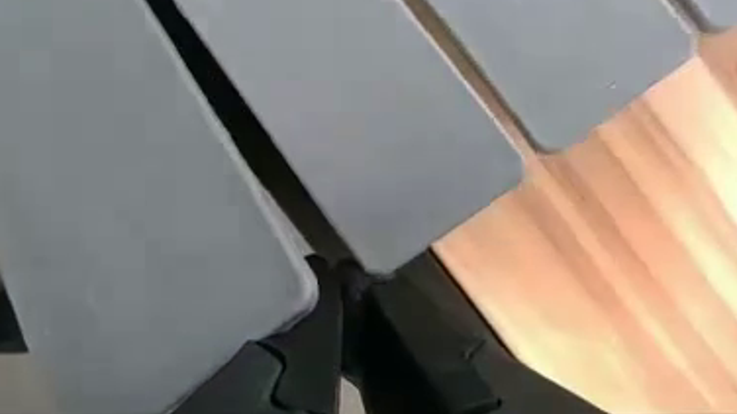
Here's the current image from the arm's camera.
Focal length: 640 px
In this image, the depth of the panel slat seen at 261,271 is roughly 4.0 inches.
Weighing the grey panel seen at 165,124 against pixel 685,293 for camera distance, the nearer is the grey panel seen at 165,124.
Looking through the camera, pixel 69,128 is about 4.1 inches away.
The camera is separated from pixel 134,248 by 4.1 inches.
